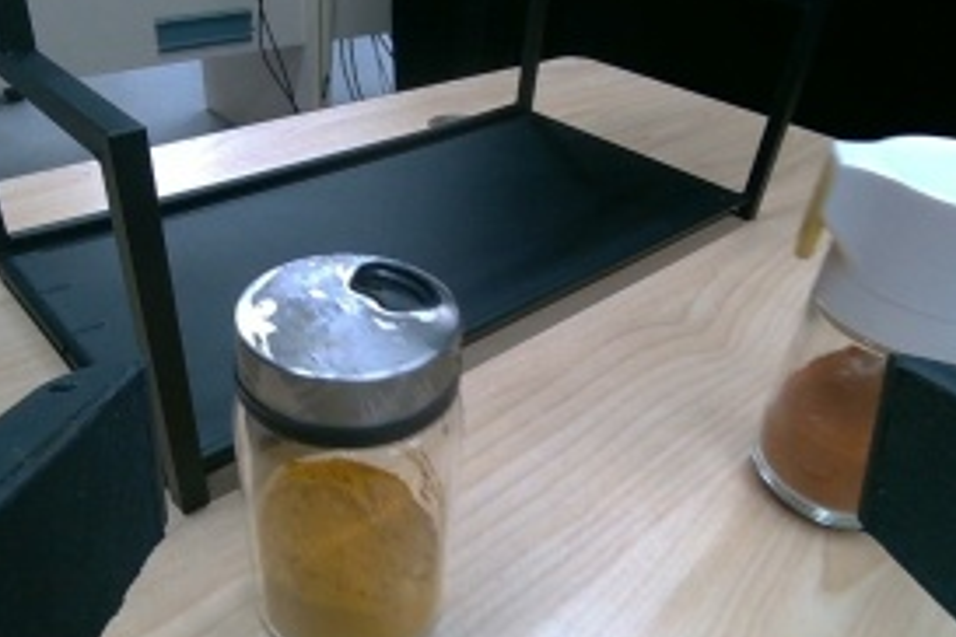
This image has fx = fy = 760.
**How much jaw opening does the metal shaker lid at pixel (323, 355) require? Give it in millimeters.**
53 millimeters

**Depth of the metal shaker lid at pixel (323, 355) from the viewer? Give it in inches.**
7.0 inches

